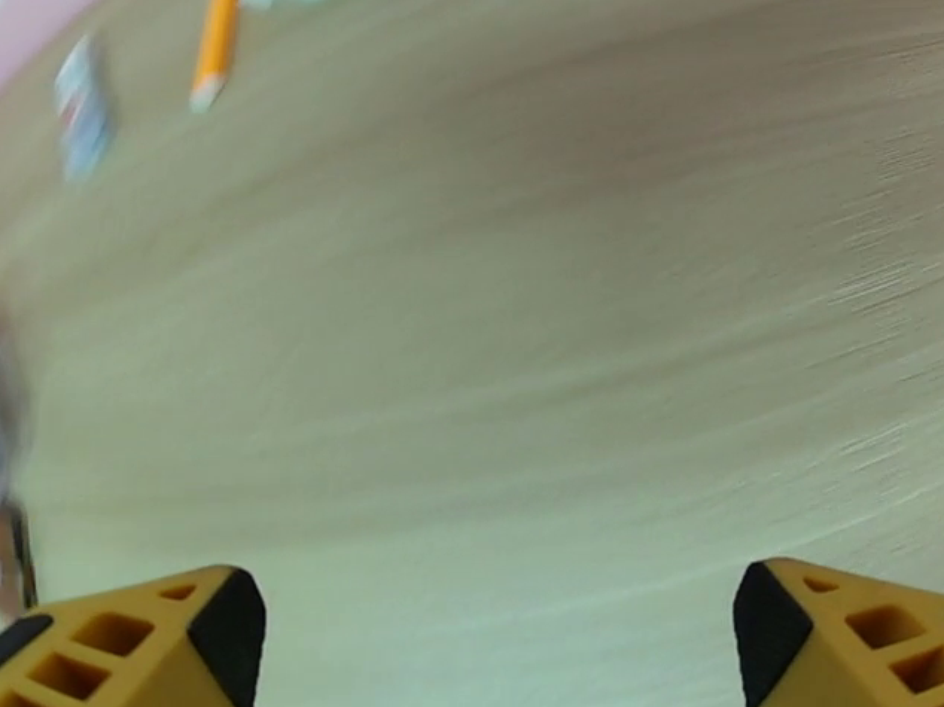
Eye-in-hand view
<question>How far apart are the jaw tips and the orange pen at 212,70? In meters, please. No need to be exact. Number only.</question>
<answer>0.36</answer>
